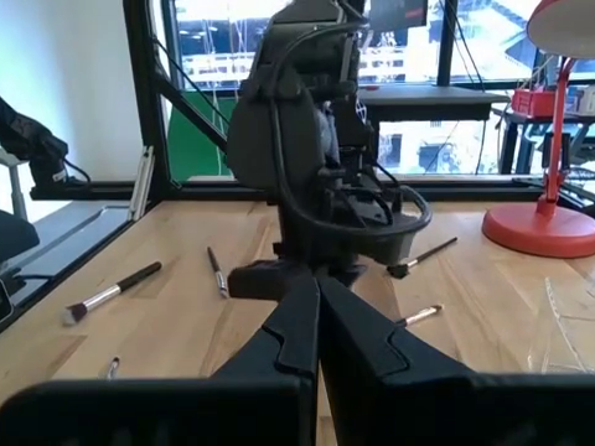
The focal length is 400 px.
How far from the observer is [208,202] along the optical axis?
0.767m

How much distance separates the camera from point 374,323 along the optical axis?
0.253ft

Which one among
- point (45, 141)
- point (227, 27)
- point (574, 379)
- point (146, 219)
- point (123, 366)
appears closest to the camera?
point (574, 379)

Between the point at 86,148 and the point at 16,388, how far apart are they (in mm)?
3230

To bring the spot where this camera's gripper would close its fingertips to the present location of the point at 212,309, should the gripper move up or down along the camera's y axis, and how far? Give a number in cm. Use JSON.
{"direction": "down", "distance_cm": 7.4}

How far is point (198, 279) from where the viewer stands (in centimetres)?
49.0

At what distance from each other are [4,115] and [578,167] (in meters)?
3.286

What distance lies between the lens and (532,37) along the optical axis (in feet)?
1.290

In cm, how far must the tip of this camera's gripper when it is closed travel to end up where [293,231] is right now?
20.3

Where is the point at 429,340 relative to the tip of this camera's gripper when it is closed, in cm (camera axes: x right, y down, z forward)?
(11.5, 9.0, 26.7)

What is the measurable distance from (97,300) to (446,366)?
446mm

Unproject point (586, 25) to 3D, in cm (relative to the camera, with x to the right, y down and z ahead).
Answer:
(25.3, -17.3, 35.8)

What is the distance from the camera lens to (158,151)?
0.746 meters

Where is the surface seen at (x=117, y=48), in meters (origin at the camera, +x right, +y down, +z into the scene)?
(-1.346, -1.297, 2.933)

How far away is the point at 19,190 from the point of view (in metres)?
1.549

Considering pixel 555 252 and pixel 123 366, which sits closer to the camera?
pixel 123 366

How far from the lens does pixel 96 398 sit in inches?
1.32

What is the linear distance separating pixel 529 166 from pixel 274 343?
312.2 cm

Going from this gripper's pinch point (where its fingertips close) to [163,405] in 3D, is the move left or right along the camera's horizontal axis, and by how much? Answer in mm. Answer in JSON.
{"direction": "left", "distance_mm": 18}

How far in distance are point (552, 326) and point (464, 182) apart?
435mm

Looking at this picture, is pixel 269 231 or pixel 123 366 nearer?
pixel 123 366

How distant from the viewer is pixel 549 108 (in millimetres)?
2134

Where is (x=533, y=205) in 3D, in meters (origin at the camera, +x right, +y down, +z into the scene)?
(0.366, -0.028, 0.634)

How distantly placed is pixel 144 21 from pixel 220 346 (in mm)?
570

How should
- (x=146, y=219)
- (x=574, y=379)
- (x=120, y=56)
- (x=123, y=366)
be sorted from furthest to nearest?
(x=120, y=56) > (x=146, y=219) > (x=123, y=366) > (x=574, y=379)

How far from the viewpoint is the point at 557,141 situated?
56.3cm
